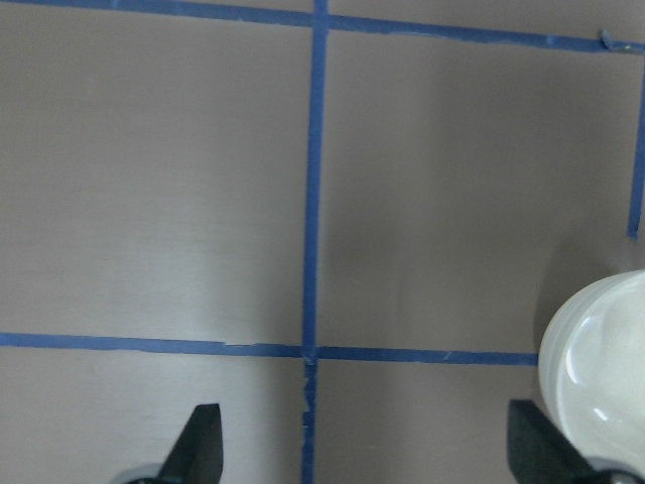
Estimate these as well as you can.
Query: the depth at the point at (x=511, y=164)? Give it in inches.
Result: 14.7 in.
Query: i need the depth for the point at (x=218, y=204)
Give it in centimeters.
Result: It's 36.8 cm away.
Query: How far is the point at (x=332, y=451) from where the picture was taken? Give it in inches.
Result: The point at (x=332, y=451) sits about 15.3 in away.
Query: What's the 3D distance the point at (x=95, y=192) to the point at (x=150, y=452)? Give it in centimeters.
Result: That's roughly 21.6 cm.
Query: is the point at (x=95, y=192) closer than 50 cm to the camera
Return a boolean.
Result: True
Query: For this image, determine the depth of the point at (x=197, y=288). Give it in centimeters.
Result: The depth is 37.2 cm.
